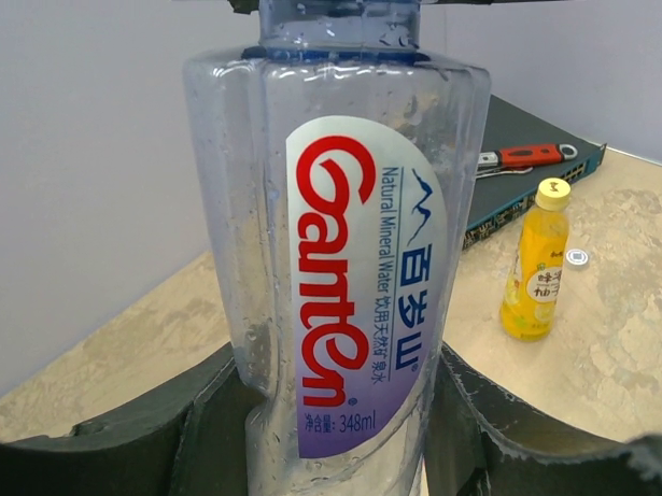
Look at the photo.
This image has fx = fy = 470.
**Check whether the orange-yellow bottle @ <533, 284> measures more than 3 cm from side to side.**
yes

